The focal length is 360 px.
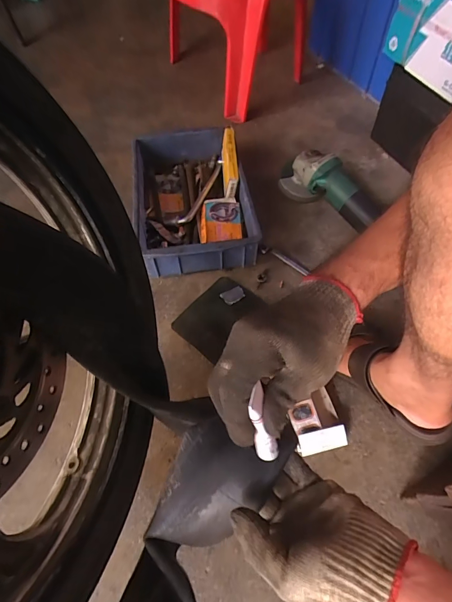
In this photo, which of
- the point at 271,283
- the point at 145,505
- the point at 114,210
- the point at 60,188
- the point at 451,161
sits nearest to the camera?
the point at 451,161

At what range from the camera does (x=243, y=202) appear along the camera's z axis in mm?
811

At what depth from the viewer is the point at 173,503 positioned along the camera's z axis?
331mm

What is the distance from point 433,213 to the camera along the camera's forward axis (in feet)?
0.651

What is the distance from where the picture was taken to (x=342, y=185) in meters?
0.758

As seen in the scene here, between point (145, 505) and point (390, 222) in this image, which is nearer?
point (390, 222)

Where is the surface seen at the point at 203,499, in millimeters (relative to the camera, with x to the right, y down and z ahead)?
(-20, 179, 324)

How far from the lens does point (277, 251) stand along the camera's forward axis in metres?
0.754

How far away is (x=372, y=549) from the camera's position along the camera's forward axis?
0.254m

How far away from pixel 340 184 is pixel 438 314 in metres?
0.595

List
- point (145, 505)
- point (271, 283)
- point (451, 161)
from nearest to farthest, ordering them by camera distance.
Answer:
point (451, 161), point (145, 505), point (271, 283)

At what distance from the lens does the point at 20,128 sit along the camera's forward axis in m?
0.342

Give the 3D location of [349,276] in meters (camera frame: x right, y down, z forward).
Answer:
(0.104, -0.020, 0.303)

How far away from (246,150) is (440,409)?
0.742 meters

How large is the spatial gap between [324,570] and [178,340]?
443 millimetres

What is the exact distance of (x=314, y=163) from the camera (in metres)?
0.774

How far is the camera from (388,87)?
0.877 meters

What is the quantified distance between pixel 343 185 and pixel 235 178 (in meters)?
0.228

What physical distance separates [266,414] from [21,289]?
0.202 m

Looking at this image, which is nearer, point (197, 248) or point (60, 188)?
point (60, 188)

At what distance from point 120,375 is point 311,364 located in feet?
0.696

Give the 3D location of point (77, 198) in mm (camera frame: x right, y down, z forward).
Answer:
(-166, -115, 403)

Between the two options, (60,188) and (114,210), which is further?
(114,210)
